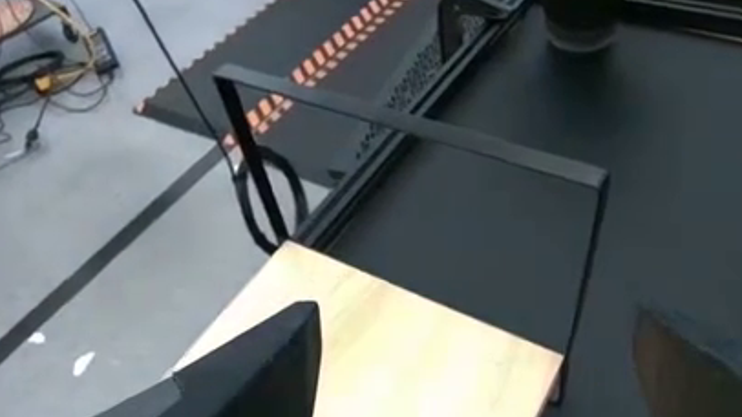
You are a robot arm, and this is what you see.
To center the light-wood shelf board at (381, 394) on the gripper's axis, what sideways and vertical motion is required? left: 34 millimeters, down: 133 millimeters
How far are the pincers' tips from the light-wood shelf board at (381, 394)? 221 millimeters
